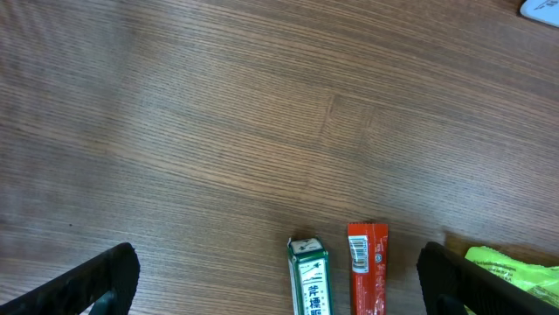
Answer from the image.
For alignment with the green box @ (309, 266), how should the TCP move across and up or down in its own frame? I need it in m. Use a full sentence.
To center the green box @ (309, 266) on the tool axis, the gripper moves 0.024 m to the right and 0.103 m down.
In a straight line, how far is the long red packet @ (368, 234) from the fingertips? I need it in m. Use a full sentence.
Distance from the claw tips to the long red packet @ (368, 234) is estimated at 0.175 m.
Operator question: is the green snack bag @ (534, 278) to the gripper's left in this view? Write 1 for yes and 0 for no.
0
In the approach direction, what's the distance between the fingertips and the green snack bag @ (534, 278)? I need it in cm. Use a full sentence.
In the gripper's forward direction, the gap from the tips to the green snack bag @ (534, 278) measures 11.5 cm.
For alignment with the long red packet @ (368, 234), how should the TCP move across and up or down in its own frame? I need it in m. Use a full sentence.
The sideways and vertical offset from the gripper's axis to the long red packet @ (368, 234) is 0.078 m to the right and 0.097 m down.
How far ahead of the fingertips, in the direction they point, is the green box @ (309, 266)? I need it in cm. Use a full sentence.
The forward distance from the fingertips along the tool axis to the green box @ (309, 266) is 9.3 cm.
